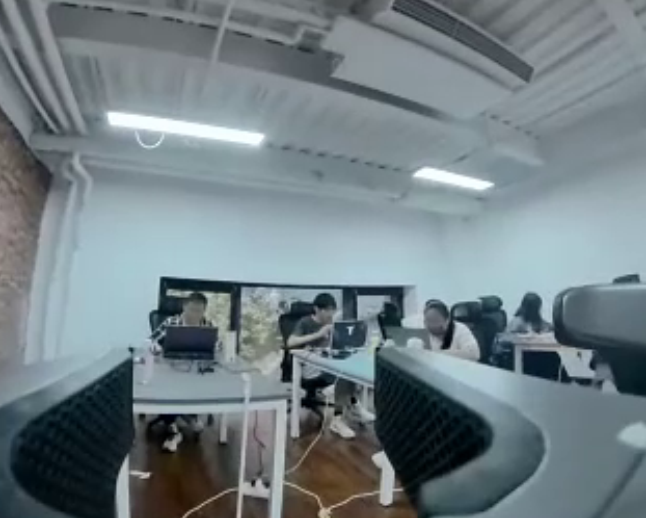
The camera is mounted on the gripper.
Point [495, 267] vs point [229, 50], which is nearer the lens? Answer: point [229, 50]
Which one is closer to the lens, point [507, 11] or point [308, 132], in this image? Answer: point [507, 11]
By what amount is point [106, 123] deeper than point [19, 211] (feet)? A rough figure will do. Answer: around 2 feet
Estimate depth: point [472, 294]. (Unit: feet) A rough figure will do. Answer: around 15 feet
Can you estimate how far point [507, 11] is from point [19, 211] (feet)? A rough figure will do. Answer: around 13 feet
